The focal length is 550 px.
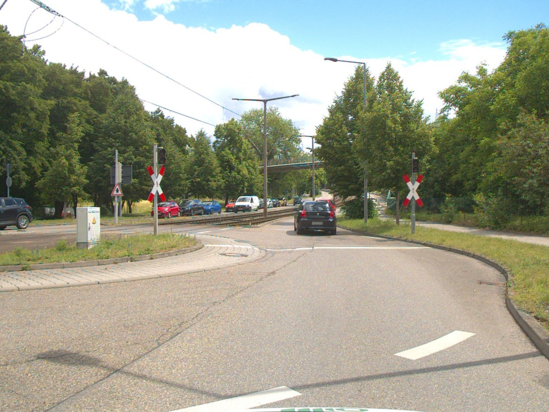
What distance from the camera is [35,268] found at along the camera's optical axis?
434 inches

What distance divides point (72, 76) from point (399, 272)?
156 feet

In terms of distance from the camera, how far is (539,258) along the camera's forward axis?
1230 cm

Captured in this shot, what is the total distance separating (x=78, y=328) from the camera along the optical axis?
6584 mm

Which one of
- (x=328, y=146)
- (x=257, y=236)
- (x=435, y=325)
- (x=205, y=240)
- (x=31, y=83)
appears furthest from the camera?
(x=31, y=83)

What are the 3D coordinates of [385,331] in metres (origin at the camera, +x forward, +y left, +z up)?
(6.68, -1.35, -1.46)

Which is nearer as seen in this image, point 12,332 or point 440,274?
point 12,332

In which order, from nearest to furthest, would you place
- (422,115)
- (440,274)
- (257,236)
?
(440,274) → (257,236) → (422,115)

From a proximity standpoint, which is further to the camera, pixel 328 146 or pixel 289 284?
pixel 328 146

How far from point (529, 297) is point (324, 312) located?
311cm

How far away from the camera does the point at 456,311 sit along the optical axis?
312 inches

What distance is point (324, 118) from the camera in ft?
118

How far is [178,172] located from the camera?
59100 mm

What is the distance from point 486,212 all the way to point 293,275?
15.9 meters

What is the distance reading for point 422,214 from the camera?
107 ft

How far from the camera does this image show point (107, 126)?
1943 inches

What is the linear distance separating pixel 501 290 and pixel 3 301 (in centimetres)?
817

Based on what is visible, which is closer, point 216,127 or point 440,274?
point 440,274

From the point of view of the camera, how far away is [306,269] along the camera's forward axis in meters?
12.3

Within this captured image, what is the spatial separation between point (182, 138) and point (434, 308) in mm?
73839

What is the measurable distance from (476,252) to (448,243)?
2464 mm

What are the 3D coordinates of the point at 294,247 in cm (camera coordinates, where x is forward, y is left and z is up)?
(1858, -66, -133)

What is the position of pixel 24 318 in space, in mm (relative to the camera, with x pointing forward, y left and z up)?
(7227, 3196, -1369)
